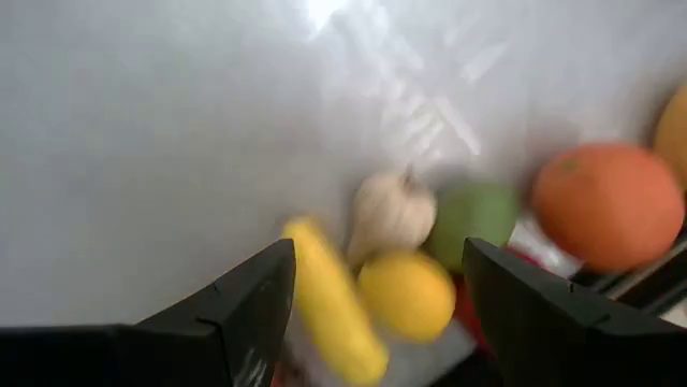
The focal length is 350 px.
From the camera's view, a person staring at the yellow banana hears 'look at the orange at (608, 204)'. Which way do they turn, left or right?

Right

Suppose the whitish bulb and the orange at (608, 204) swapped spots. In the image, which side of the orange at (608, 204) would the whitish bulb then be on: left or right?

Right

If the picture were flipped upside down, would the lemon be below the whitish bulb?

No

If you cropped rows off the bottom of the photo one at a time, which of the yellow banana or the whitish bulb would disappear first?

The yellow banana

